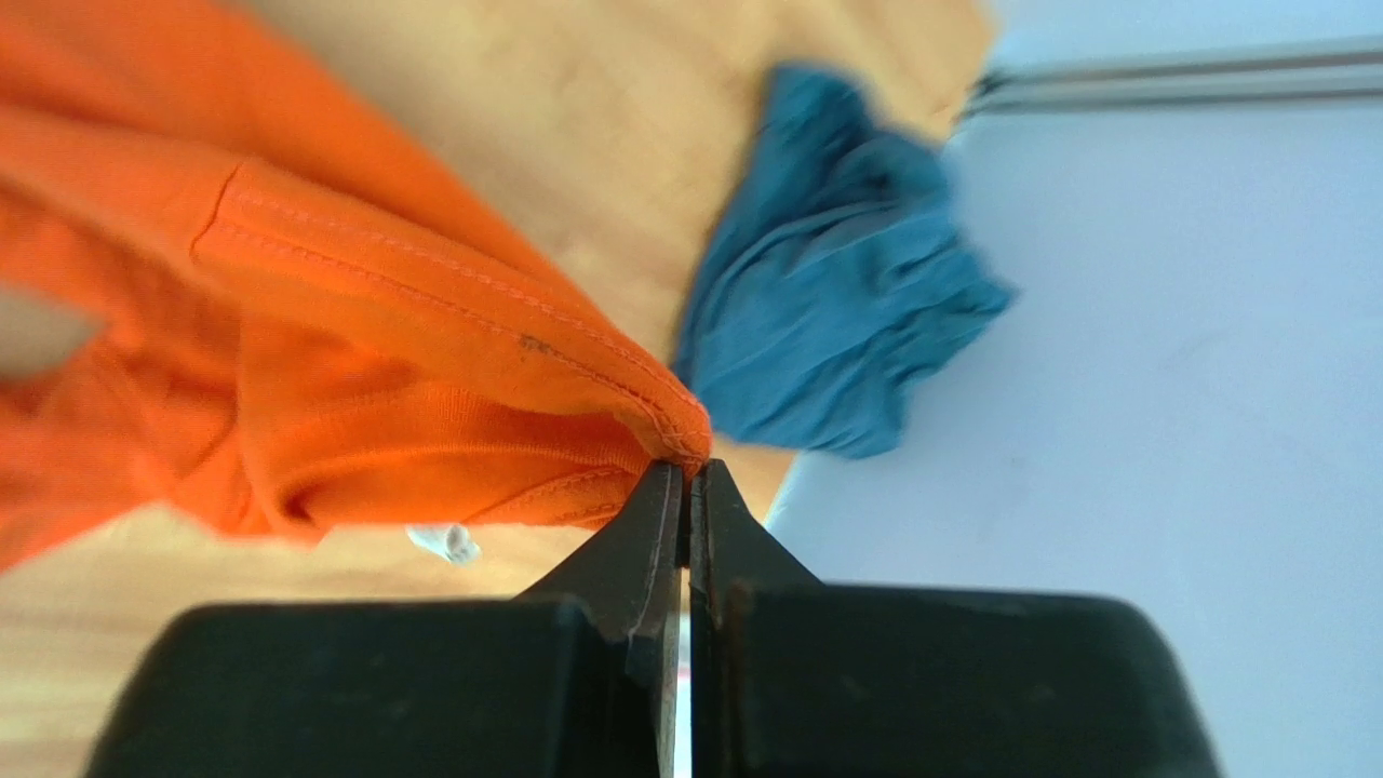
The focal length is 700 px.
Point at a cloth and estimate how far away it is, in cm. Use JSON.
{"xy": [847, 295], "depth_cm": 46.8}
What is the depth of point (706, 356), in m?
0.436
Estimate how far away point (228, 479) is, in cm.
28.7
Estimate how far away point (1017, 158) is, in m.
0.588
